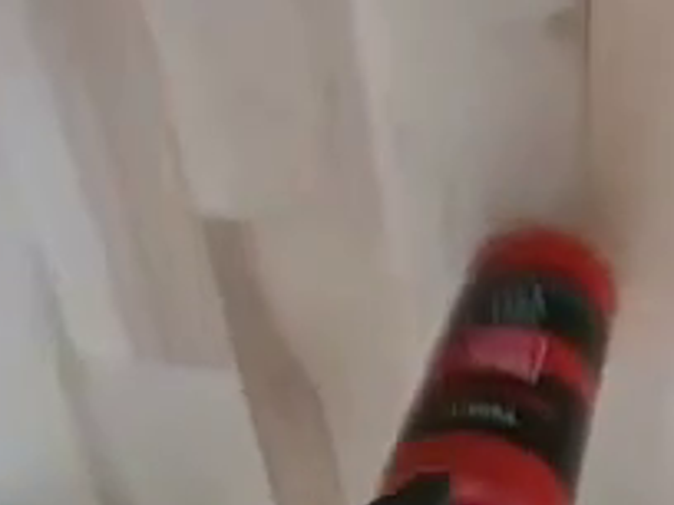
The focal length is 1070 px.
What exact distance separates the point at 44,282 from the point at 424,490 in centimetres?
20.2

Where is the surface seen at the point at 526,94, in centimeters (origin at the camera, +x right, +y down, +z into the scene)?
(3.7, -3.1, 21.0)

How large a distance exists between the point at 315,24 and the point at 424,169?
36 mm

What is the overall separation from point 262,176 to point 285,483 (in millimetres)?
98

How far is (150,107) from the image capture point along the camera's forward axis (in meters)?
0.243

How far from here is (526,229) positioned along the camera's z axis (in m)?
0.227

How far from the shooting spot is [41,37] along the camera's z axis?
0.242 m

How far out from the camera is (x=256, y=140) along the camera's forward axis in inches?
9.38

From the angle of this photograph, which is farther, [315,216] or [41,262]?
[41,262]

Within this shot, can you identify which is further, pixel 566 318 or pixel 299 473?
pixel 299 473

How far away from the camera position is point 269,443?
0.964ft

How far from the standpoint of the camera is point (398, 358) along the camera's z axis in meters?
0.260

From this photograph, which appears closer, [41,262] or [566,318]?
[566,318]

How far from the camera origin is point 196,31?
0.228 meters

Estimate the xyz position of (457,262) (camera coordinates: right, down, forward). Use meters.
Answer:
(0.027, 0.002, 0.238)

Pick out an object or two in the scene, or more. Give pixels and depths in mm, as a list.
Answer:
- red bottle (510, 410): 186 mm

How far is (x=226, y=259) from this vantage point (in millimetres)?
260

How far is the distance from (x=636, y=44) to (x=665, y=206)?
0.115 feet
